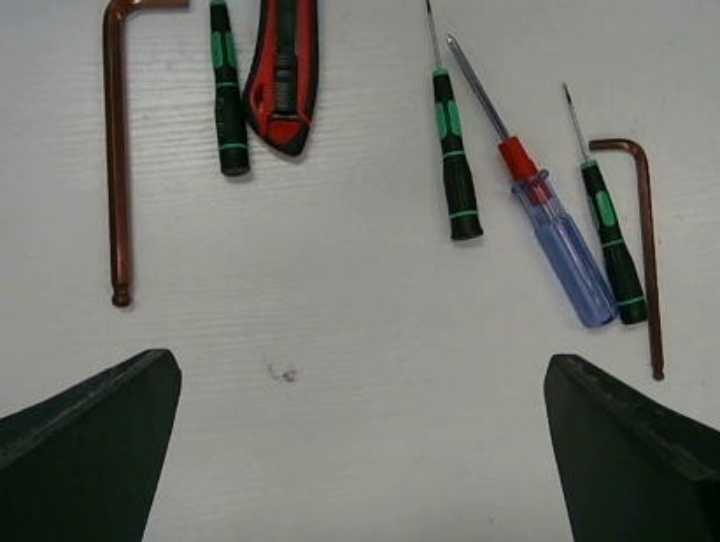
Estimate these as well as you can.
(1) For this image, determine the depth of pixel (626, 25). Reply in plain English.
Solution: Around 16.1 inches.
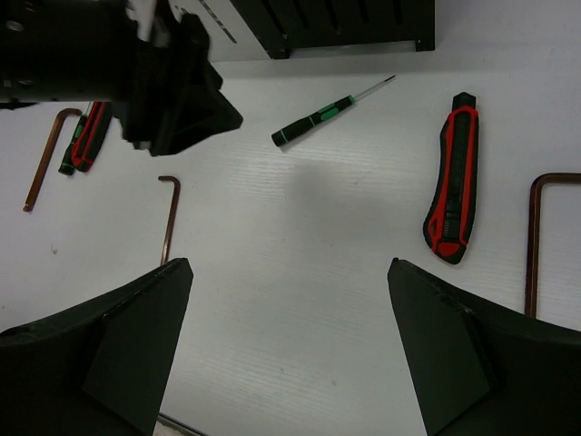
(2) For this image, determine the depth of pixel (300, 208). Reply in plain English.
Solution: Around 15.2 inches.
